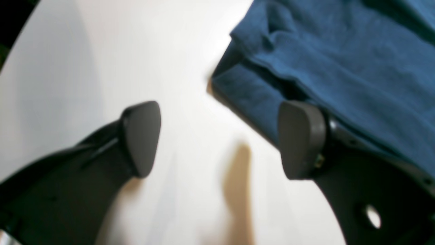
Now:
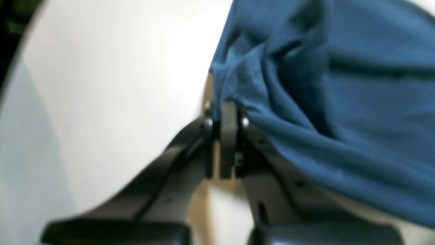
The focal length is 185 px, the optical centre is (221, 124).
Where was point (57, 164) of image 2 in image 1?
[91, 102]
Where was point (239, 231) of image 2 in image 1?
[274, 202]
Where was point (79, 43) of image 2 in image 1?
out of view
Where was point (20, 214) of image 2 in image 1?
[46, 148]
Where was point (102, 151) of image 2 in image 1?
[142, 96]
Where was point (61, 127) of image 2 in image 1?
[98, 61]
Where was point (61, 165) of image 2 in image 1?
[95, 103]
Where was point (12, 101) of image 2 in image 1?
[42, 21]
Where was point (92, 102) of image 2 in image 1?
[135, 39]
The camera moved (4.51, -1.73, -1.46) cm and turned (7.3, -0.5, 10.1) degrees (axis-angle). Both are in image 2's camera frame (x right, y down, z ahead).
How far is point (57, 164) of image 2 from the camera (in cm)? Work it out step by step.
Same point in image 1: (91, 102)
Lens distortion: small
With the camera's turn undone = (91, 102) rotated by (-7.3, 0.5, -10.1) degrees = (94, 148)
Shift in x = 94 - 57 = 37 px
Pixels from centre = 94 - 221 = -127 px
Depth = (focal length * move right - pixels from centre * move ahead) / shift = (185 * 4.51 - (-127) * (-1.46)) / 37 = (834.35 - 185.42) / 37 = 648.93 / 37 = 17.5 cm
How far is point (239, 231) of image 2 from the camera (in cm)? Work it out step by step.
Same point in image 1: (274, 202)
Lens distortion: small
With the camera's turn undone = (274, 202) rotated by (-7.3, 0.5, -10.1) degrees = (295, 220)
Shift in x = 295 - 239 = 56 px
Pixels from centre = 295 - 221 = 74 px
Depth = (focal length * move right - pixels from centre * move ahead) / shift = (185 * 4.51 - 74 * (-1.46)) / 56 = (834.35 - (-108.04)) / 56 = 942.39 / 56 = 16.8 cm
